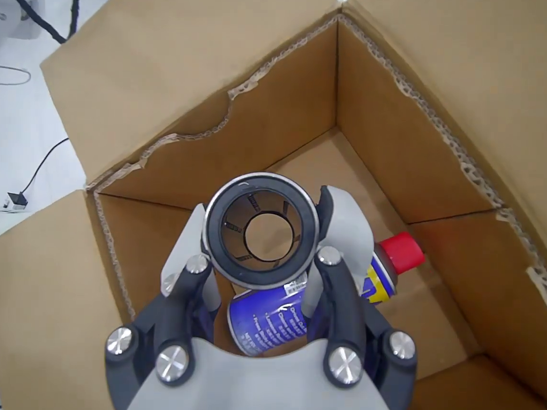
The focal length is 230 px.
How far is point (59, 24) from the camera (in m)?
1.456
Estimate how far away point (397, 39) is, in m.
0.118
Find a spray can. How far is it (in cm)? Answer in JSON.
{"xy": [264, 320], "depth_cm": 20.2}
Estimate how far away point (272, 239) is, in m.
0.287
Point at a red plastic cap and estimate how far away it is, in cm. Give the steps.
Pixel: (406, 255)
Opposite edges: (393, 236), (413, 268)
Apparent size = √((413 − 393)² + (268 − 236)²) = 38 px
Real size ≈ 3.3 cm
Depth = focal length × real size / apparent size = 230 × 3.3 / 38 = 20.0 cm
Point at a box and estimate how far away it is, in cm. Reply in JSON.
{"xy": [430, 95], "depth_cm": 11.2}
